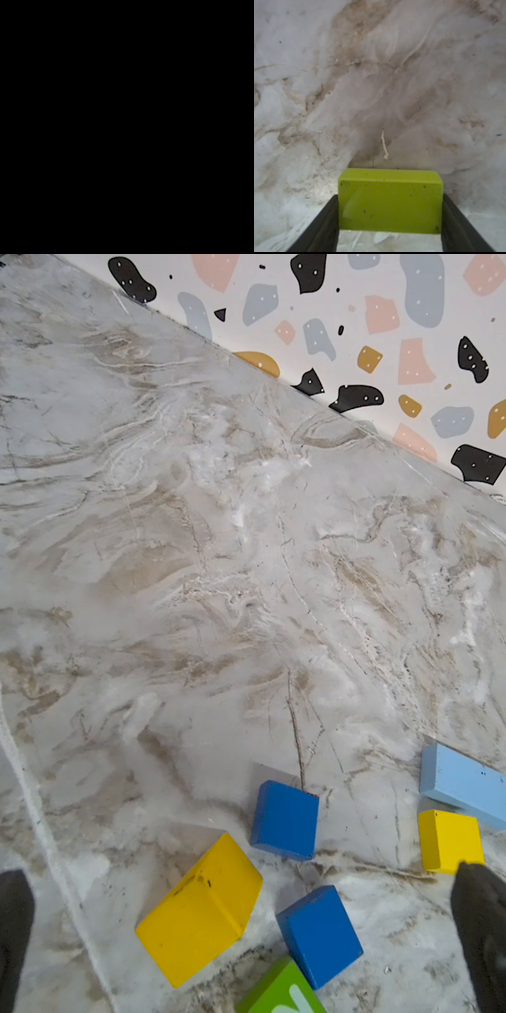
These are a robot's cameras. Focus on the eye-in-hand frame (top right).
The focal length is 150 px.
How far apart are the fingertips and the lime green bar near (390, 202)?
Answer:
0.4 inches.
